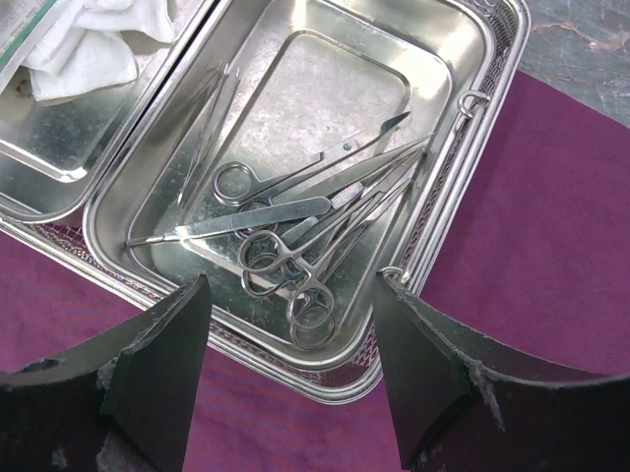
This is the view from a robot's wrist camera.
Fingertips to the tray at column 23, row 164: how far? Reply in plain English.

From the fingertips, the distance to the tray at column 23, row 164 comes to 214mm.

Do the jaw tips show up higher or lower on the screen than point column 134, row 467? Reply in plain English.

In the picture, the jaw tips appear higher than point column 134, row 467.

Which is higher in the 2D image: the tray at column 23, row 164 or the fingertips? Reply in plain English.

In the 2D image, the tray at column 23, row 164 appears higher than the fingertips.

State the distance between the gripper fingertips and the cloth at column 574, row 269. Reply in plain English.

The distance from the fingertips to the cloth at column 574, row 269 is 226mm.

